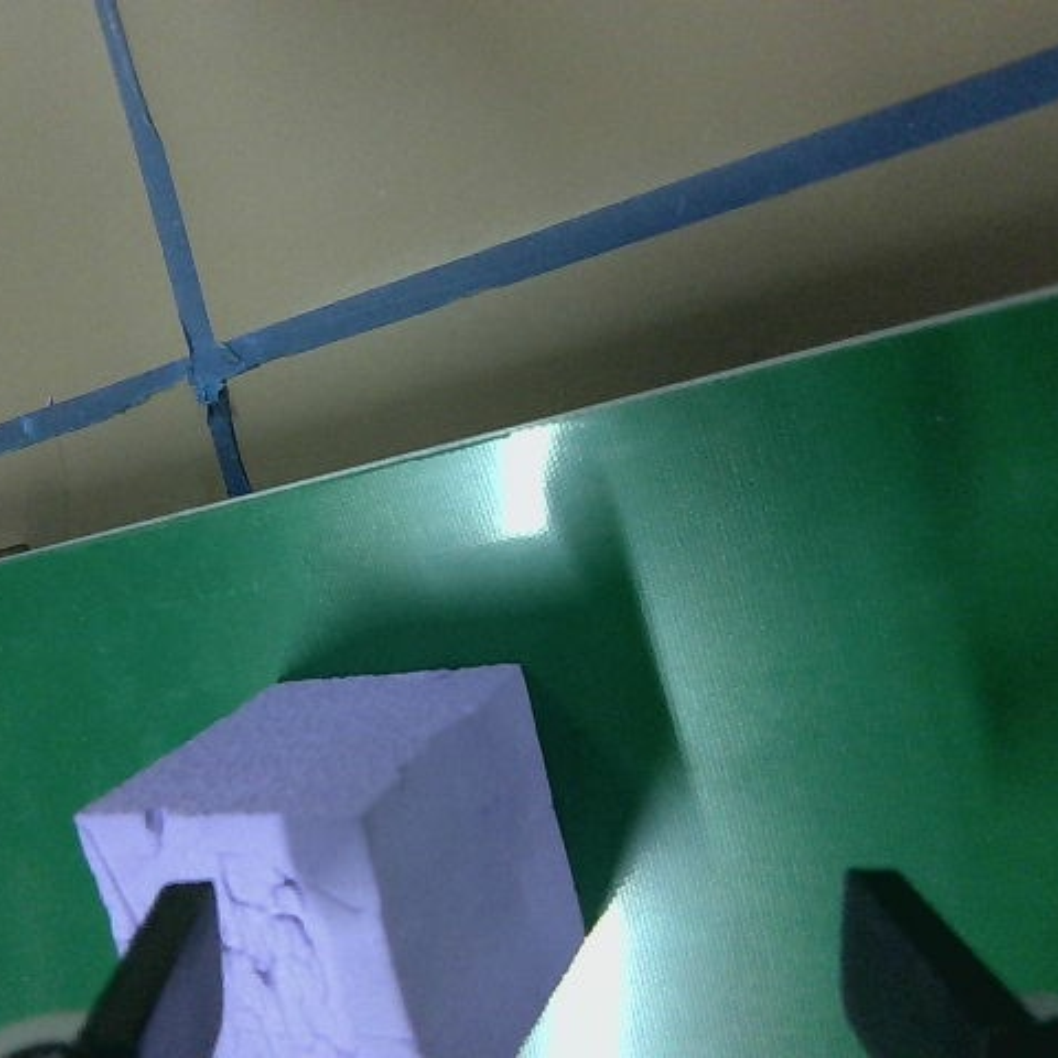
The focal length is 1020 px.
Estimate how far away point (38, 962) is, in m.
0.276
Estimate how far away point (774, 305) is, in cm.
23.1
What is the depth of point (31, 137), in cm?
31.7
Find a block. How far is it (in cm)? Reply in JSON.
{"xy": [366, 816], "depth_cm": 15.0}
